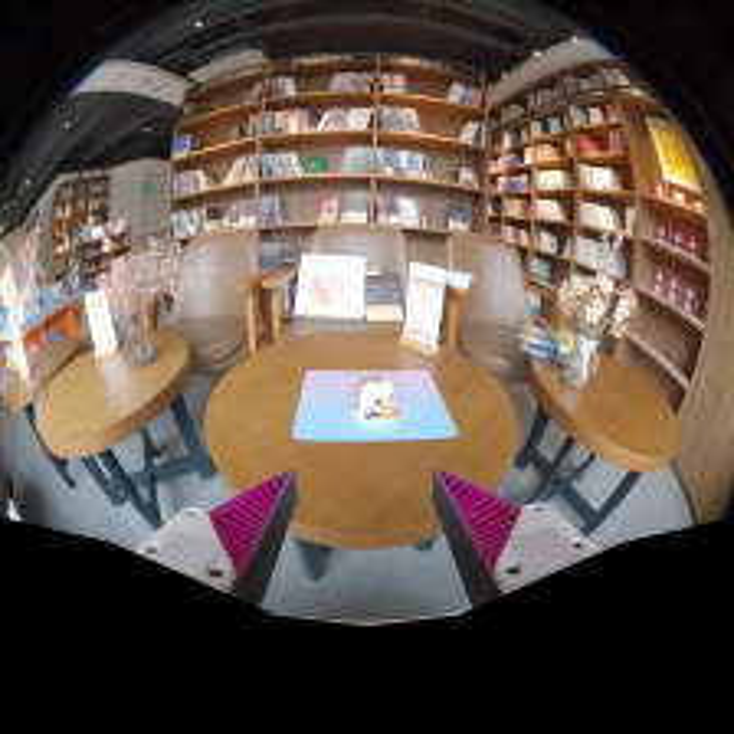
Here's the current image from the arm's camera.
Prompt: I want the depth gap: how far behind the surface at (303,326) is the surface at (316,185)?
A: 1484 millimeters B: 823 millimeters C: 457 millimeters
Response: B

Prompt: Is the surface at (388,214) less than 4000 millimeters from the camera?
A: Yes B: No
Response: A

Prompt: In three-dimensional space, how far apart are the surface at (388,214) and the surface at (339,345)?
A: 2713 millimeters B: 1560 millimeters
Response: B

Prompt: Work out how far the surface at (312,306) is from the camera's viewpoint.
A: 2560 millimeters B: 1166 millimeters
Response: B

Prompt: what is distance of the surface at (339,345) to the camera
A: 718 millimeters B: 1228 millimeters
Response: A

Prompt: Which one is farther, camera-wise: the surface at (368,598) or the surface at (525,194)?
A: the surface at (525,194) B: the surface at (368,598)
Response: A

